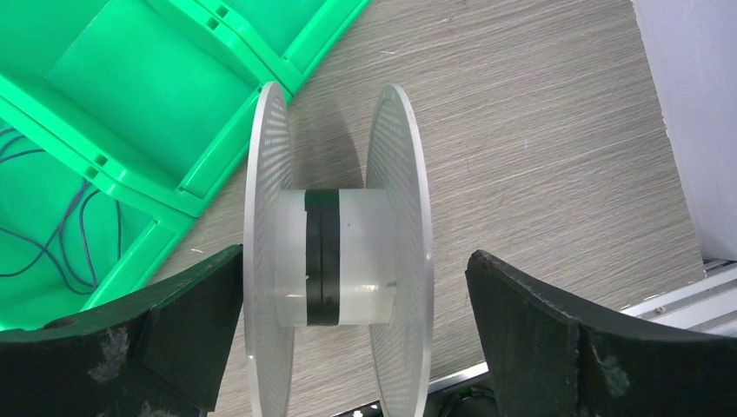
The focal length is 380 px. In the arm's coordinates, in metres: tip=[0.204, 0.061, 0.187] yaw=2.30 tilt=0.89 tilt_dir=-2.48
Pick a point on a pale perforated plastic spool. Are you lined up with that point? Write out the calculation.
Pale perforated plastic spool: pixel (395, 168)
Going straight down, the gripper lands at: (352, 251)
Offset right in the image ≈ 0.020 m
Offset up in the image ≈ 0.039 m
Image right, in the arm's axes = (cos(yaw), sin(yaw)) = (cos(2.30), sin(2.30)) = (-0.666, 0.746)
Image up, in the arm's axes = (-sin(yaw), cos(yaw)) = (-0.746, -0.666)
Move = offset right × image right + offset up × image up = 0.020 × (-0.666, 0.746) + 0.039 × (-0.746, -0.666) = (-0.042, -0.011) m
Target = tip + move = (0.204, 0.061) + (-0.042, -0.011) = (0.162, 0.050) m
Distance to move = √((-0.042)² + (-0.011)²) = 0.043 m
Lined up (within 0.02 m)? 0.043 ≥ 0.02, so no
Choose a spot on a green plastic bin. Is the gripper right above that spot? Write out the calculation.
Green plastic bin: pixel (136, 78)
Going straight down, the gripper lands at: (352, 251)
Offset right in the image ≈ -0.170 m
Offset up in the image ≈ 0.132 m
Image right, in the arm's axes = (cos(yaw), sin(yaw)) = (cos(2.30), sin(2.30)) = (-0.666, 0.746)
Image up, in the arm's axes = (-sin(yaw), cos(yaw)) = (-0.746, -0.666)
Move = offset right × image right + offset up × image up = -0.170 × (-0.666, 0.746) + 0.132 × (-0.746, -0.666) = (0.015, -0.215) m
Target = tip + move = (0.204, 0.061) + (0.015, -0.215) = (0.219, -0.154) m
Distance to move = √(0.015² + (-0.215)²) = 0.216 m
Lined up (within 0.02 m)? 0.216 ≥ 0.02, so no
